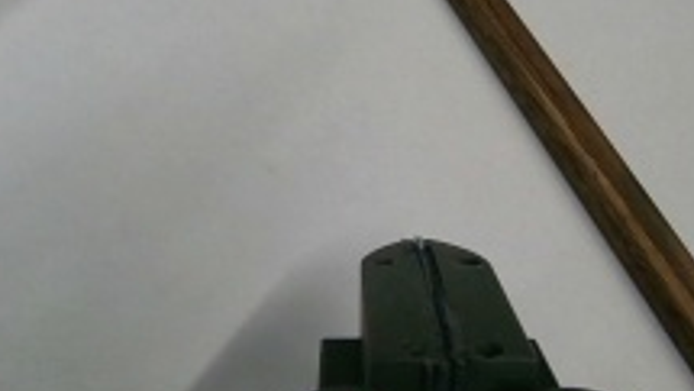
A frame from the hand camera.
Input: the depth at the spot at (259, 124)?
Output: 141 millimeters
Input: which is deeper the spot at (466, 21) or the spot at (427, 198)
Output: the spot at (466, 21)
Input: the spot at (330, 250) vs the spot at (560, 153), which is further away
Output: the spot at (560, 153)
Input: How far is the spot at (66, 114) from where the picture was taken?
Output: 133 millimeters
